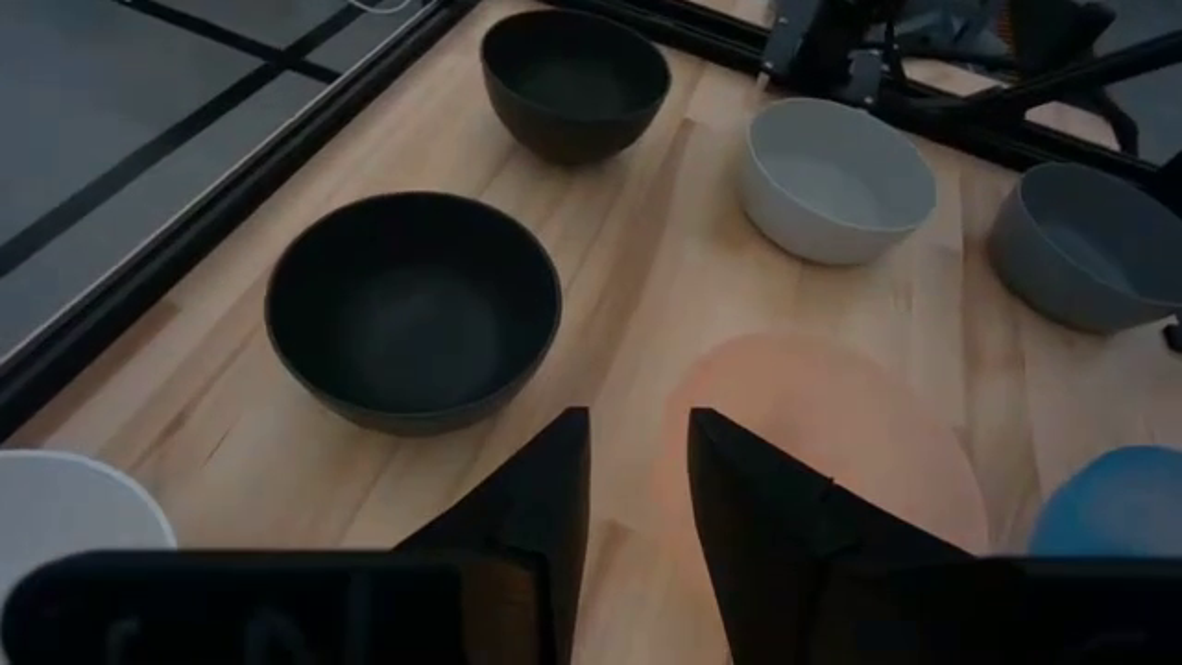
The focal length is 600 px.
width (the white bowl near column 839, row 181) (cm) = 16
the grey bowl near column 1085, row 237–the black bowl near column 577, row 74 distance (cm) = 50
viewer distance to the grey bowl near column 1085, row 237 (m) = 0.55
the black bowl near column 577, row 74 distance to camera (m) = 0.53
